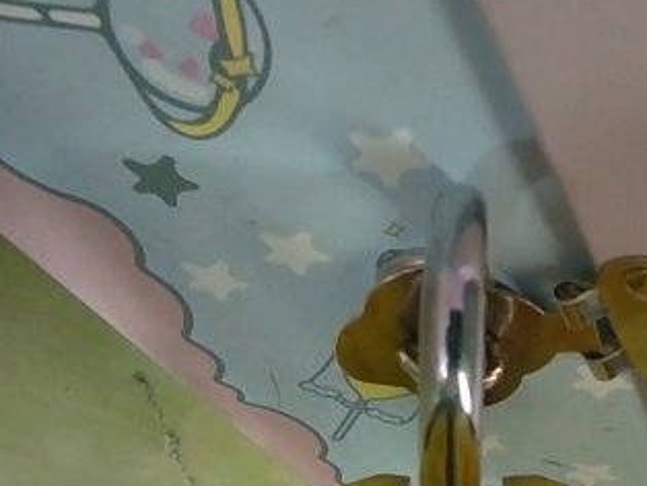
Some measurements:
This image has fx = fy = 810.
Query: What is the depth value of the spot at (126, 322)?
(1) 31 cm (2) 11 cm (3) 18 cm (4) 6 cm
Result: 2
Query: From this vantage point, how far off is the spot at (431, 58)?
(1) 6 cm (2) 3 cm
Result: 1
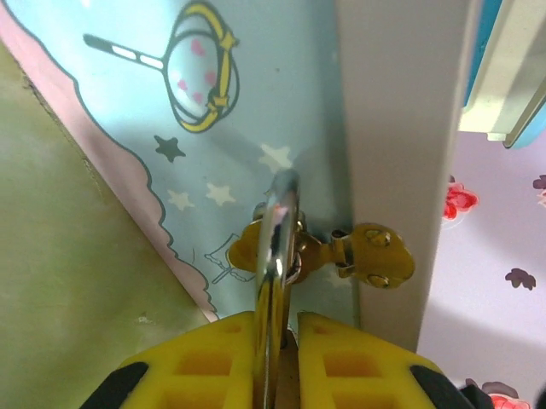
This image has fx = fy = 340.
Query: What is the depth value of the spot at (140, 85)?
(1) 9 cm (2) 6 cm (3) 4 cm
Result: 2
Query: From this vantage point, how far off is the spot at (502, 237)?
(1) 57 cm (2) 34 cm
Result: 1
